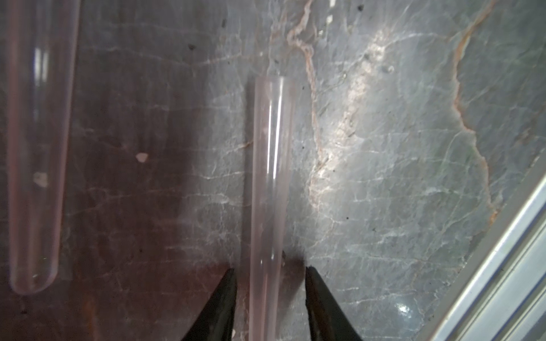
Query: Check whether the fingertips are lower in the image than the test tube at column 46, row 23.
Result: Yes.
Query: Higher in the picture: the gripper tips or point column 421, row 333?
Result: The gripper tips.
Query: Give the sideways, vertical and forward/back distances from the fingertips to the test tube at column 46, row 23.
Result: 8.1 cm left, 10.1 cm up, 2.2 cm forward.
